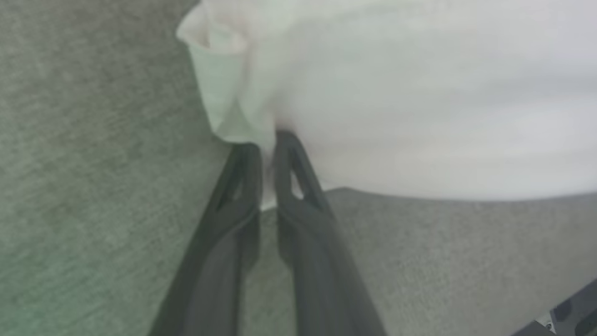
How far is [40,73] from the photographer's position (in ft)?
0.22

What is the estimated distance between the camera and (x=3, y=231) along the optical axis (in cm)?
7.6

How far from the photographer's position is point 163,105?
7.8 centimetres

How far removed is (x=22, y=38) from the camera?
0.211 feet

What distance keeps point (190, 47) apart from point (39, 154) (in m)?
0.03

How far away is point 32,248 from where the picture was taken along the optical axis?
0.08 m

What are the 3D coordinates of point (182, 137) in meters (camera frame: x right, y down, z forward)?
(-0.024, -0.006, 0.081)

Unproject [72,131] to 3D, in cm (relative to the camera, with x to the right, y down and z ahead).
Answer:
(-4.2, -0.7, 7.4)

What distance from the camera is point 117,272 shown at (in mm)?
87

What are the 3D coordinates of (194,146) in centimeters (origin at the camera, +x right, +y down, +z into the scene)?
(-2.1, -0.4, 8.3)

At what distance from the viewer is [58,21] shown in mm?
66

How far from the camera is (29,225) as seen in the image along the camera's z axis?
7.8 cm

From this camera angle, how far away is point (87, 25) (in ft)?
0.22
